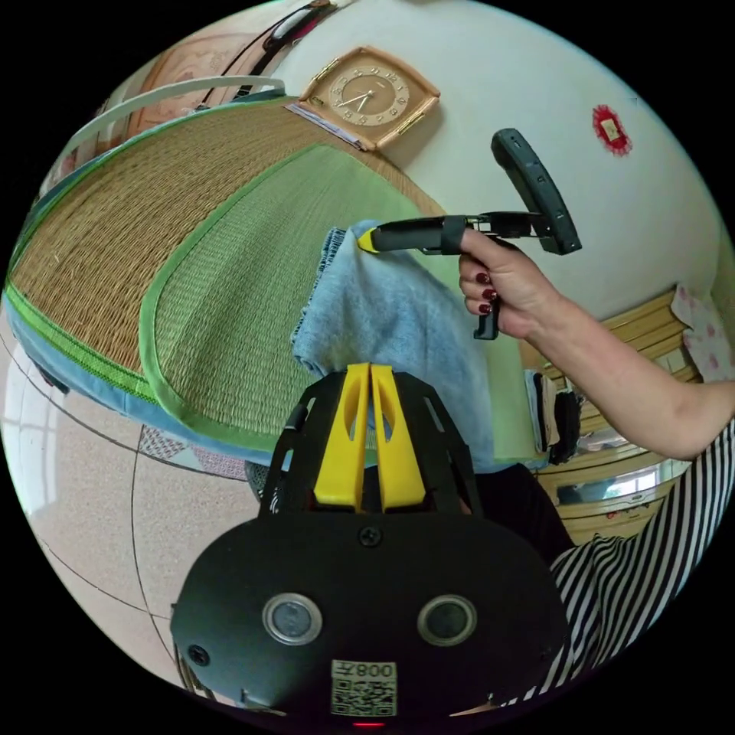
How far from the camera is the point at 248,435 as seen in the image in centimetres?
18.0

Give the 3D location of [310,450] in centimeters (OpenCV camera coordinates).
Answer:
(-2.3, 2.8, 7.6)

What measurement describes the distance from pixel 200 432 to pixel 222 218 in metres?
0.279

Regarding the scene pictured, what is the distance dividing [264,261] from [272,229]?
2.85 inches

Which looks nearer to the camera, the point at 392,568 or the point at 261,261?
the point at 392,568

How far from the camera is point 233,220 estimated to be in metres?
0.217

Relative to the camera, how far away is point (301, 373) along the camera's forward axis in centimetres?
23.8

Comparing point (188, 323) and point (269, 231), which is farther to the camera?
point (269, 231)

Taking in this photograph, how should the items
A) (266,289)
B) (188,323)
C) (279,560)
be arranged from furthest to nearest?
(266,289) > (188,323) > (279,560)

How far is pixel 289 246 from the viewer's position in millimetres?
274

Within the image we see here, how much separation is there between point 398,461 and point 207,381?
0.601 ft

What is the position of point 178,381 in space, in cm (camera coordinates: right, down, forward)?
(-16.3, 0.5, 13.9)

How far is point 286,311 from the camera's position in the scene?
246mm

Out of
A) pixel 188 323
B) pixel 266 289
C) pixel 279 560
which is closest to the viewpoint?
pixel 279 560

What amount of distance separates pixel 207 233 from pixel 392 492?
0.330 m

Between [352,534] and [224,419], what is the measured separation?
17.7 cm

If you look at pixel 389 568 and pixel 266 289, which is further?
pixel 266 289

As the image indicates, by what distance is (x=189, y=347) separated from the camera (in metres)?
0.153

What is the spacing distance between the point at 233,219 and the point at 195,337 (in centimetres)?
19.6

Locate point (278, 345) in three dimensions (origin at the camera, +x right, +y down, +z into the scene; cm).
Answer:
(-10.4, -3.4, 22.7)

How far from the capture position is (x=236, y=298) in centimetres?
20.2

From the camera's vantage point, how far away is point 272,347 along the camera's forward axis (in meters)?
0.221

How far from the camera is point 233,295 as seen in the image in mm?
198
